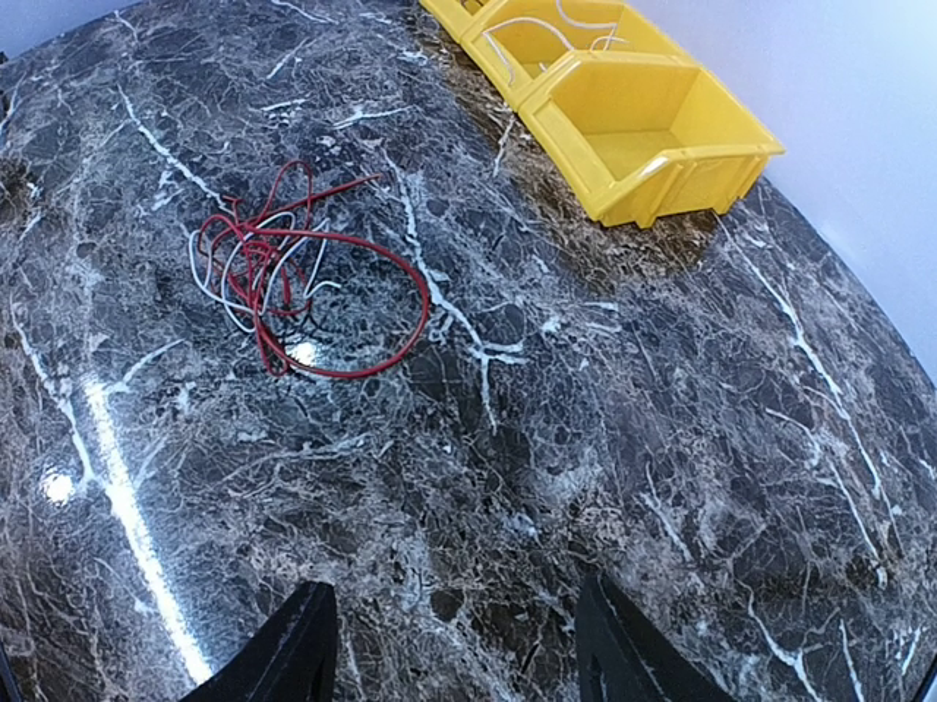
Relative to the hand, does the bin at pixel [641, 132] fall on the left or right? I'm going with right.
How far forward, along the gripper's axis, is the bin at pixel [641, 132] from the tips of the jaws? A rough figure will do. That'd be 0.39 metres.
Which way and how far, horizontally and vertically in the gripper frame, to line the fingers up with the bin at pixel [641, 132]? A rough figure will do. Move the gripper 0.17 metres to the right and 0.09 metres up.
